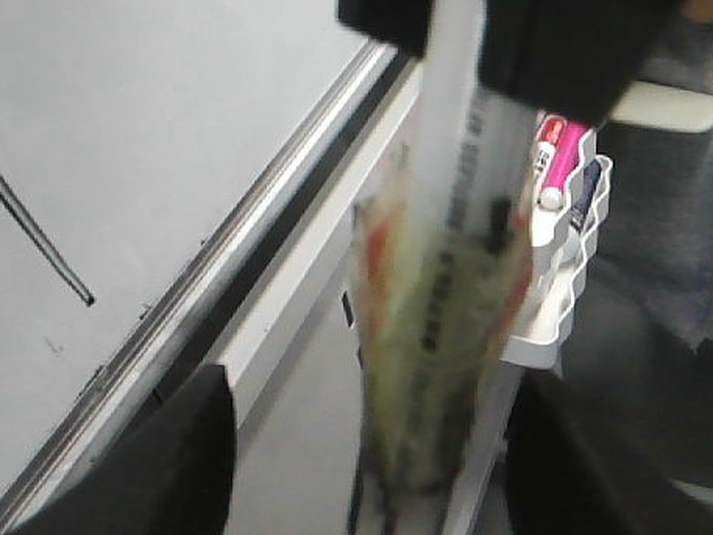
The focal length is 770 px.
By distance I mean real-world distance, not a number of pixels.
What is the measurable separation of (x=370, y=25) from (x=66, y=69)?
141 mm

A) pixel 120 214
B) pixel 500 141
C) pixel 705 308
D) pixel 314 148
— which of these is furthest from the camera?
pixel 705 308

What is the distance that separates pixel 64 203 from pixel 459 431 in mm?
145

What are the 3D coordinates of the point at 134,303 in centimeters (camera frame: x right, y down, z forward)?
(-7.0, 1.1, 24.7)

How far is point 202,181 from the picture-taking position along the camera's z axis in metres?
0.264

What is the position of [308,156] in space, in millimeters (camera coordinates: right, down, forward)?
(-20, -46, 315)

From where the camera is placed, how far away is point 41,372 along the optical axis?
0.220 metres

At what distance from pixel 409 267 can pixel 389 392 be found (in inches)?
0.74

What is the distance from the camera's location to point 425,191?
9.5 cm

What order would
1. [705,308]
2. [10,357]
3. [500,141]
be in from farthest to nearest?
[705,308] > [10,357] > [500,141]

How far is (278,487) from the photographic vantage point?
366 millimetres

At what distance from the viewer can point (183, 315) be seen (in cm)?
26.3

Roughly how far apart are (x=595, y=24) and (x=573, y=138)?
1.466 feet

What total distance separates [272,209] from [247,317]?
4.6cm

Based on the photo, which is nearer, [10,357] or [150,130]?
[10,357]

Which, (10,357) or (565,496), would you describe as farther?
(10,357)

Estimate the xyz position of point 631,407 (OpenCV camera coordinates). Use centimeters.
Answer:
(38.3, 19.4, 109.1)

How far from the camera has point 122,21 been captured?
219 mm

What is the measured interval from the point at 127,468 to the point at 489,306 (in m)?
0.047

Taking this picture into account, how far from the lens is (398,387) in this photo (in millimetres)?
107

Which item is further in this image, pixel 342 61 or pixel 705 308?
pixel 705 308

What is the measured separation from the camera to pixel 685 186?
64.9cm

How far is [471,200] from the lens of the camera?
0.093m
